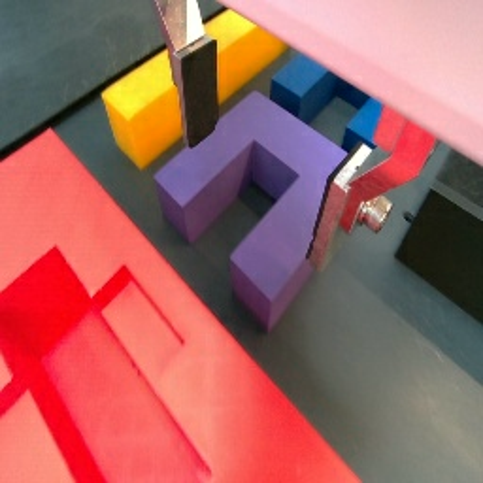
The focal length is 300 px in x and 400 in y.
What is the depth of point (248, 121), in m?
0.214
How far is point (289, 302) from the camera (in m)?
0.180
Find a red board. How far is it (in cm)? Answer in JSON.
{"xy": [199, 385], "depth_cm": 10.8}
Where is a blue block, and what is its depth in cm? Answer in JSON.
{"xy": [302, 87], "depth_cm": 23.2}
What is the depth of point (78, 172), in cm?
15.9
